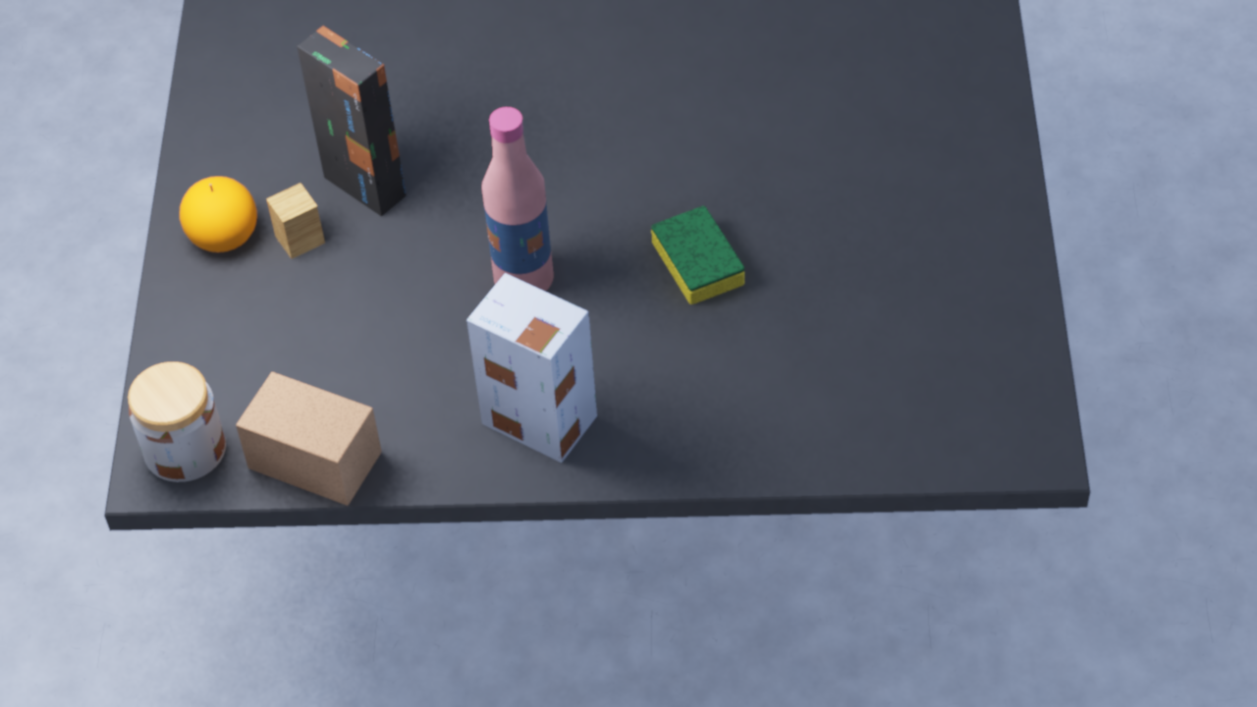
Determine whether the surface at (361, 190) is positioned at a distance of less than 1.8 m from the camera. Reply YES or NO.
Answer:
NO
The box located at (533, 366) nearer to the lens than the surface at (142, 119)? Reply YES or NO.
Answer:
YES
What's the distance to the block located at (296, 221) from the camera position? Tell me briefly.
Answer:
The depth is 2.41 m.
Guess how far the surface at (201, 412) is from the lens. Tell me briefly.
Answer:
I'd say 2.23 m.
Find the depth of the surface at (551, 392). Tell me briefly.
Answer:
Estimated at 2.19 m.
